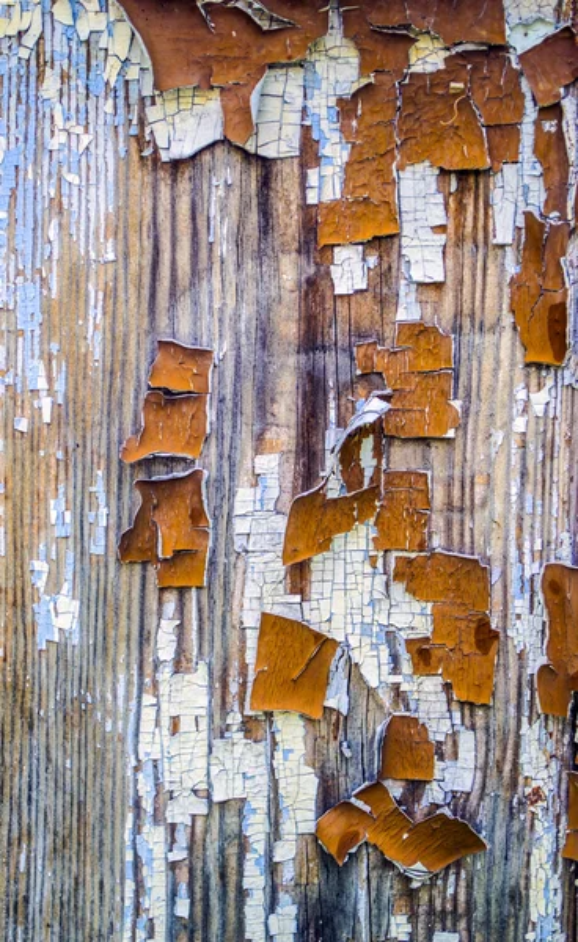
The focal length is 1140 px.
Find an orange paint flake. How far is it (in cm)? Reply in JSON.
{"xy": [396, 832], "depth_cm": 32.8}
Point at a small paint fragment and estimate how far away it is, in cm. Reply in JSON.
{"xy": [170, 529], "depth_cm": 32.7}
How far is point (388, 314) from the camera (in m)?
0.327
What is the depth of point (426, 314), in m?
0.327
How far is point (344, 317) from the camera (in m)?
0.328
